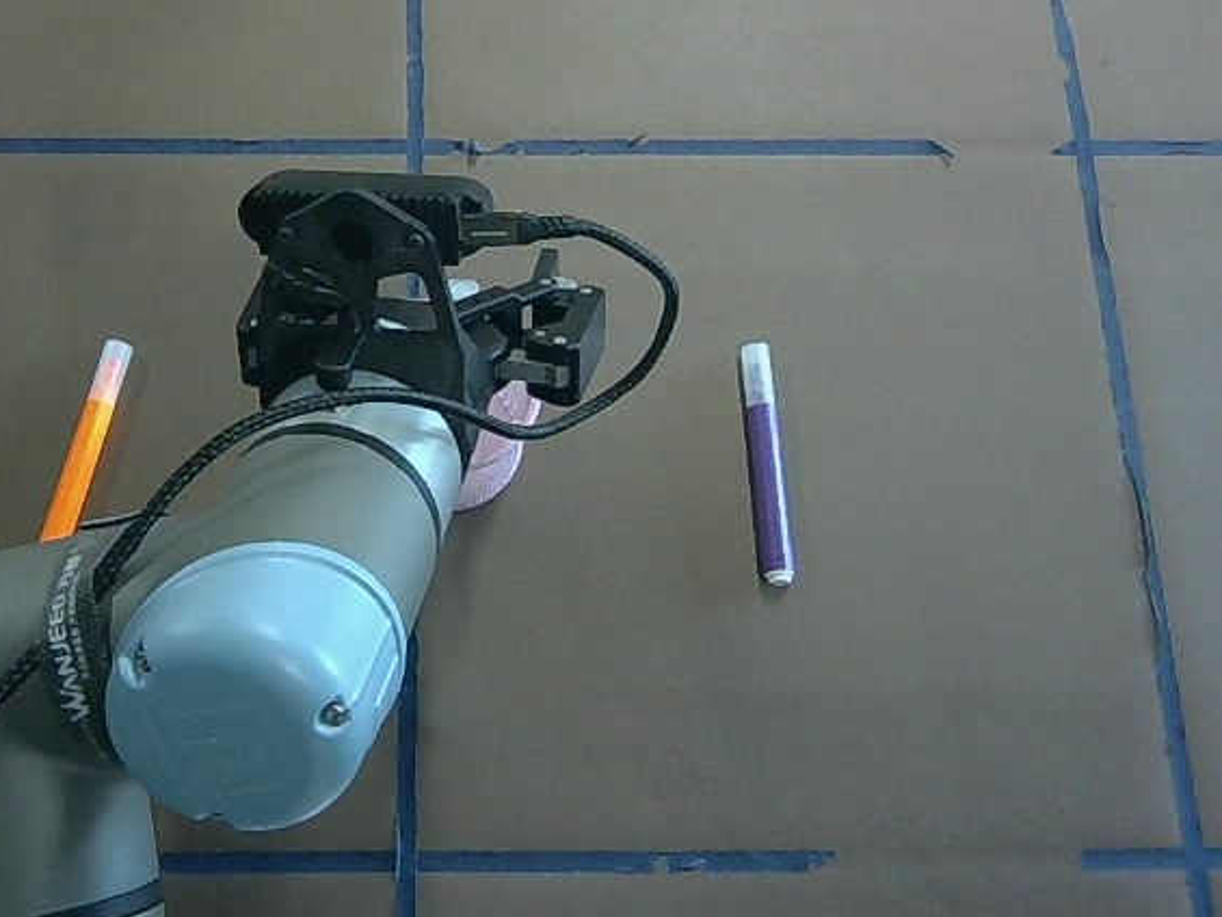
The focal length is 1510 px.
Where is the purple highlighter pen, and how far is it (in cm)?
(758, 362), 85.2 cm
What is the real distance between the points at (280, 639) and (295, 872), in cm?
40.8
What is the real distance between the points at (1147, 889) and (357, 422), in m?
0.527
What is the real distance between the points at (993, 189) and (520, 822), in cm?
45.7
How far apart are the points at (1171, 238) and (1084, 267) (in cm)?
5.9
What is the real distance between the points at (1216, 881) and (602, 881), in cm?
30.9
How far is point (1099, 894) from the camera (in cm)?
75.4
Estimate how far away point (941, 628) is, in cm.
79.9
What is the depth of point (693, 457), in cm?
83.0
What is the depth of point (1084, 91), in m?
0.913
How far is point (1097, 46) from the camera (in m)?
0.926
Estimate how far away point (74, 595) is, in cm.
44.4
